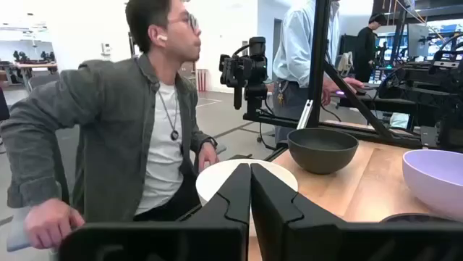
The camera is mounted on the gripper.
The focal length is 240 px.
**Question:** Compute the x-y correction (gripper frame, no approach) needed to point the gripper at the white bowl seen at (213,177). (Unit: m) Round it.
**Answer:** In the gripper's own frame, pointing the fingers straight at the white bowl seen at (213,177) calls for a shift of 0.04 metres left and 0.15 metres down.

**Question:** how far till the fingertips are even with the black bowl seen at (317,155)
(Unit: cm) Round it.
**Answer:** Estimated 33 centimetres.

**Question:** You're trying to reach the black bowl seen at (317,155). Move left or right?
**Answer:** From what I can see, right.

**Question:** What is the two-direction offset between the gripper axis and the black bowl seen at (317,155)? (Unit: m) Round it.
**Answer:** Move the gripper 0.16 metres right and 0.15 metres down.

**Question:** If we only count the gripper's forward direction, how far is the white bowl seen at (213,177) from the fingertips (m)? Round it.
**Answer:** Roughly 0.24 metres.

